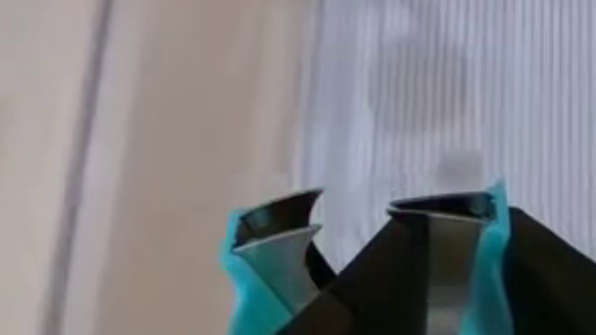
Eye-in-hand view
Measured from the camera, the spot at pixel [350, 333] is 6.5 centimeters away.
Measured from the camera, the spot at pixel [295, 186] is 23.8 centimeters away.
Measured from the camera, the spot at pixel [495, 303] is 9.2 centimeters away.
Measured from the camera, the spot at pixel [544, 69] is 22.1 centimeters away.
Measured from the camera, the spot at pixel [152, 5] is 26.5 centimeters away.
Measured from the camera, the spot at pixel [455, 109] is 22.7 centimeters away.
